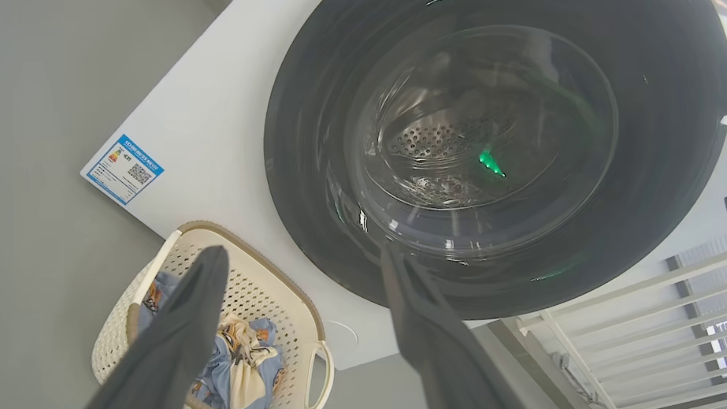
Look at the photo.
Which has the larger depth value, the basket or the blue label sticker at 124,171? Answer: basket
What's the grasp width for the blue label sticker at 124,171? Measure in centimeters. Number only. Answer: 6.5
Distance, the basket at 261,291 to the blue label sticker at 124,171? Measure in centimeters. Number only. Answer: 26.4
